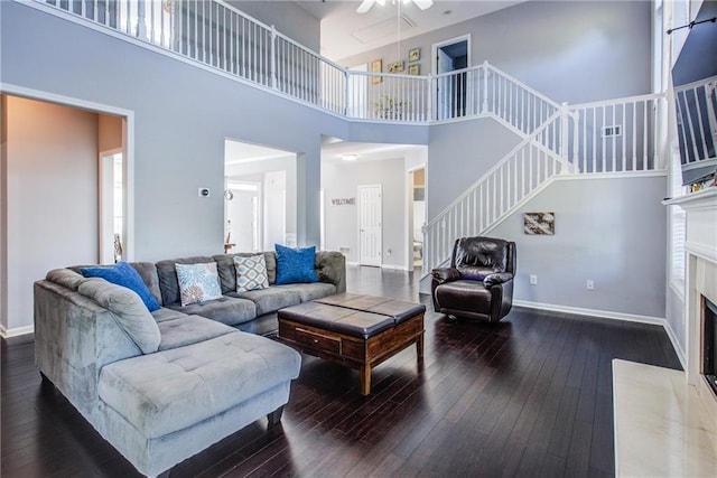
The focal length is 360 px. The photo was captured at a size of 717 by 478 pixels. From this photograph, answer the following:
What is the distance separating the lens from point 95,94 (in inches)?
137

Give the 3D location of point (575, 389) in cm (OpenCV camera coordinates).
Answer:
(163, 113, 272)

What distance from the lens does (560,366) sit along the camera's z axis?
313 centimetres

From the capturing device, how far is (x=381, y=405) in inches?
97.8

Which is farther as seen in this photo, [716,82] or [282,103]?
[282,103]

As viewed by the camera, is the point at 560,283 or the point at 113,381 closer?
the point at 113,381

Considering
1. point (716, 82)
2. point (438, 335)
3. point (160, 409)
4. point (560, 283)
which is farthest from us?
point (560, 283)

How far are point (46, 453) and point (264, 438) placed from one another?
1146 millimetres

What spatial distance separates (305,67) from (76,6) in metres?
3.58

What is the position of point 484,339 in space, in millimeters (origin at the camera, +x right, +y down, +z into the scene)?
(1347, 1077, 3861)

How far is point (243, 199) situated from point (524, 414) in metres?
8.84

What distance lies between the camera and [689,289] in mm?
2727

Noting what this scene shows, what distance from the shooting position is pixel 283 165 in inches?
338

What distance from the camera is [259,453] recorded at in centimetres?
197

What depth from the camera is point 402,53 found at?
29.0ft

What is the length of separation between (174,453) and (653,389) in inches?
122

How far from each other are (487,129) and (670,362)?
14.3 feet

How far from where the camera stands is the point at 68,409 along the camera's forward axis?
2.41 metres

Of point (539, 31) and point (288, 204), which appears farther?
point (288, 204)

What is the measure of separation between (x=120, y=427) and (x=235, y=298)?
2010 mm

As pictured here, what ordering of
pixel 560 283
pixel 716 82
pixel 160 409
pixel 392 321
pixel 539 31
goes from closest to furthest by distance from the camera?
1. pixel 160 409
2. pixel 716 82
3. pixel 392 321
4. pixel 560 283
5. pixel 539 31

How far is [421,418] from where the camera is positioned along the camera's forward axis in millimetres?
2326

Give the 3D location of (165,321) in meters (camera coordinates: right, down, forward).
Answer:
(-1.51, 0.65, 2.82)
